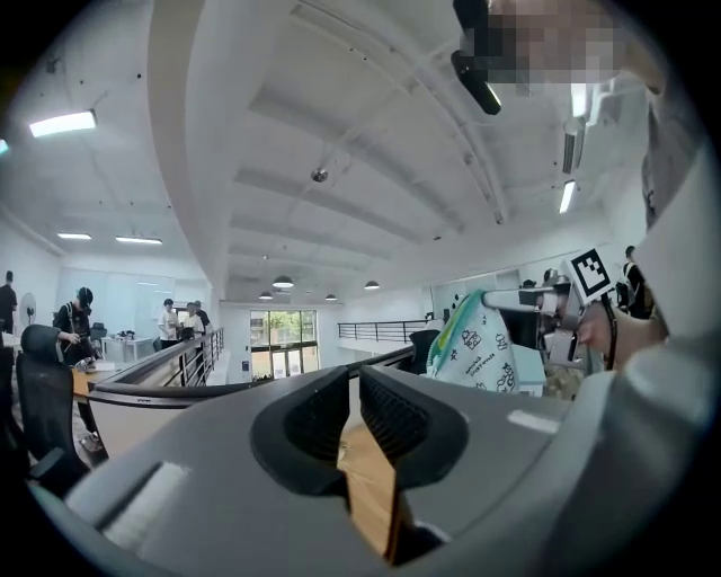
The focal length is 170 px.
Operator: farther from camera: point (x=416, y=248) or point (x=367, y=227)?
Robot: point (x=416, y=248)
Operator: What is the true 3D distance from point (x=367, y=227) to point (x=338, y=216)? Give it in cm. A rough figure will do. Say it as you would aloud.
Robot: ninety-six centimetres
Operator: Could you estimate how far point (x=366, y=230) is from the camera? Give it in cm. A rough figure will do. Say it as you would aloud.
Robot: four hundred seventy-six centimetres
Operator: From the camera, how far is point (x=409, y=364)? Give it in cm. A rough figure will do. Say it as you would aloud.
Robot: eighty-eight centimetres
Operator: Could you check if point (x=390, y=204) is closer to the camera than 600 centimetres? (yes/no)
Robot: yes
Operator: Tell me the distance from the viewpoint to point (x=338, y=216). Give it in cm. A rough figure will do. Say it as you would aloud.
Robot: four hundred one centimetres
